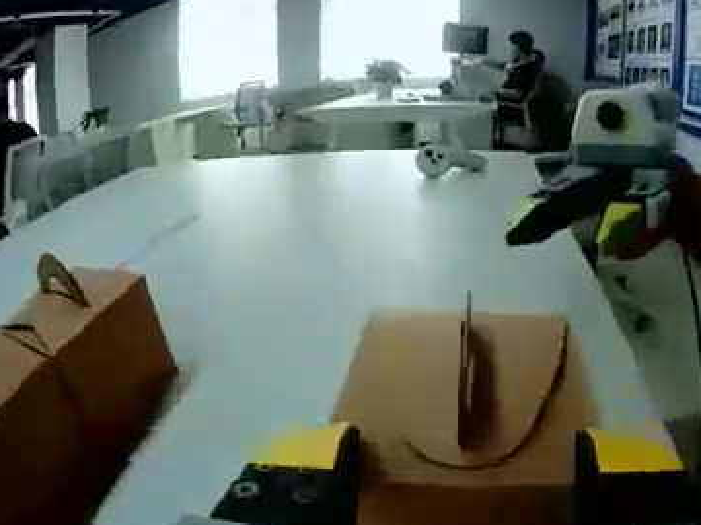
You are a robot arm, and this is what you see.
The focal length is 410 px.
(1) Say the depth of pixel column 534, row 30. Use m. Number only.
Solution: 3.34
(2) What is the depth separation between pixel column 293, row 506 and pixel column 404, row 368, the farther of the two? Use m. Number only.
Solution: 0.09
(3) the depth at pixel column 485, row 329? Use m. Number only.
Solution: 0.17
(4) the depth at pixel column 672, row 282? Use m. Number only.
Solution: 1.48
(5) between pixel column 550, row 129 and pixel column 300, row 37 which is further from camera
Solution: pixel column 300, row 37
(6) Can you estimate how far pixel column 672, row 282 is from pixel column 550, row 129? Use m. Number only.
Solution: 2.28
